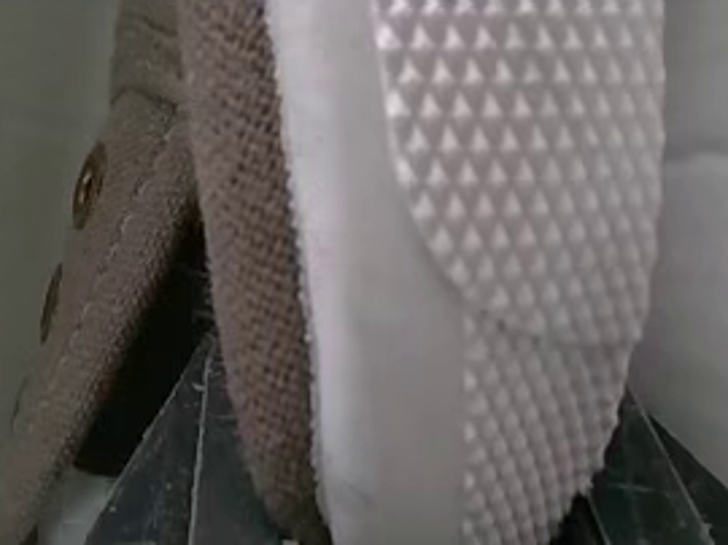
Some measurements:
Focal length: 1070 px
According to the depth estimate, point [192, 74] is 67 mm from the camera.
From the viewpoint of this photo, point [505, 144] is 58 mm away.
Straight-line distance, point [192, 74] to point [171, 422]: 24 mm.
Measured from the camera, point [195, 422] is 73 mm away.
